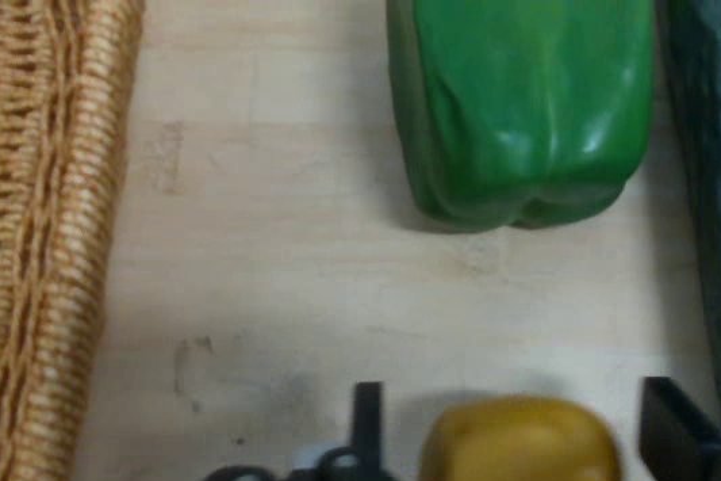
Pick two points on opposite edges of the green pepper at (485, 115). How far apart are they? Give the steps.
True span: about 7.3 cm
Edge pixels: (394, 115), (651, 115)
Span in pixels = 651 - 394 = 257 px
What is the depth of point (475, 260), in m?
0.250
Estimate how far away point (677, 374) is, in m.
0.242
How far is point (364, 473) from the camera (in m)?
0.140
